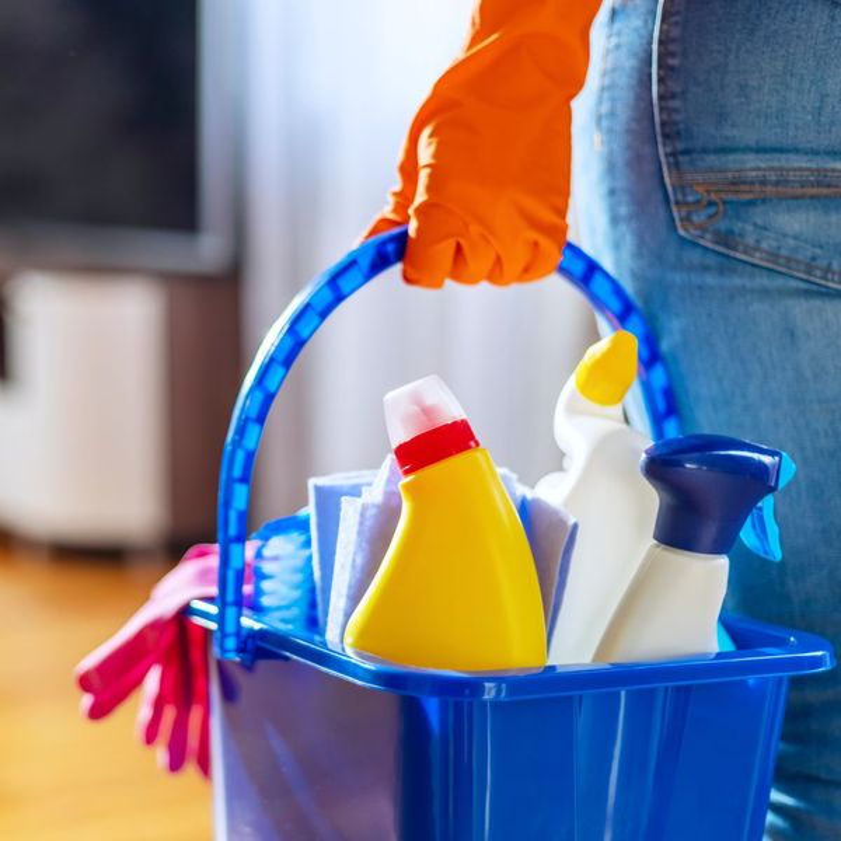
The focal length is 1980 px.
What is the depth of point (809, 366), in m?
1.17
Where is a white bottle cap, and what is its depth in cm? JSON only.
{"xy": [419, 408], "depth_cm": 107.0}
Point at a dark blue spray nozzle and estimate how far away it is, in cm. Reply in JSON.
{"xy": [709, 488], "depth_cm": 106.1}
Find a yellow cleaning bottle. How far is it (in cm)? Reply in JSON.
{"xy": [449, 551], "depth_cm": 104.5}
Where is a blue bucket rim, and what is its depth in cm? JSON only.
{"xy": [551, 679], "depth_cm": 99.5}
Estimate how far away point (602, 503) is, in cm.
115.6
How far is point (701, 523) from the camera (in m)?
1.07
